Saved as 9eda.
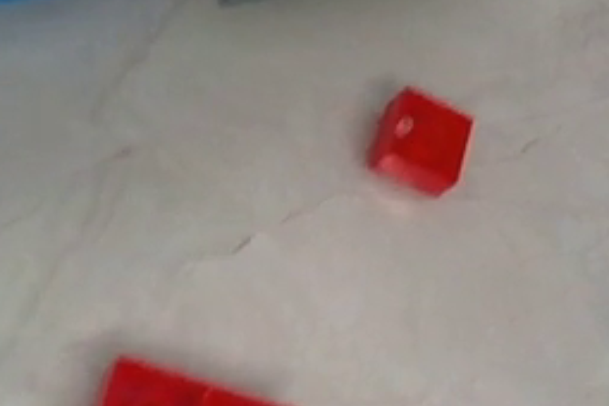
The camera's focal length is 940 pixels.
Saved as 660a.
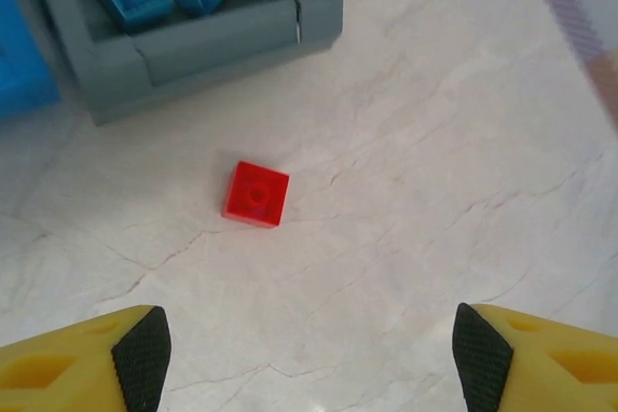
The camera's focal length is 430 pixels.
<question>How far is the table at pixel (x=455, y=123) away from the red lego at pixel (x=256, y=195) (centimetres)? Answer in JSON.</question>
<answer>{"answer_cm": 18.5}</answer>
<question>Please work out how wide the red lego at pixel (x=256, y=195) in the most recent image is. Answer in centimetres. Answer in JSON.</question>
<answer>{"answer_cm": 3.4}</answer>
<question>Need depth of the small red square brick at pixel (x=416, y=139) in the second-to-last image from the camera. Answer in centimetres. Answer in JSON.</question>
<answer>{"answer_cm": 36.3}</answer>
